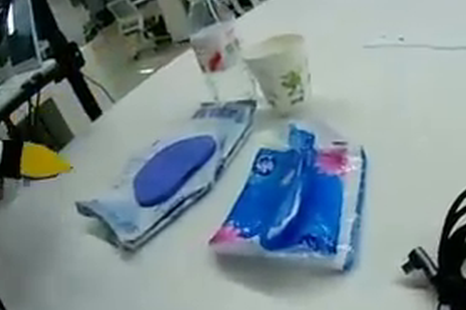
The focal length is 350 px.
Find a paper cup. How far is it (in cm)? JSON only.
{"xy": [276, 60], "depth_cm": 35.4}
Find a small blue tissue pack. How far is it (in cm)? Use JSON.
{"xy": [161, 184], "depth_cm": 34.6}
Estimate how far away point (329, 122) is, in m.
0.369
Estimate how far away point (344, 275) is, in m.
0.226
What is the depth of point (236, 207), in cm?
30.4
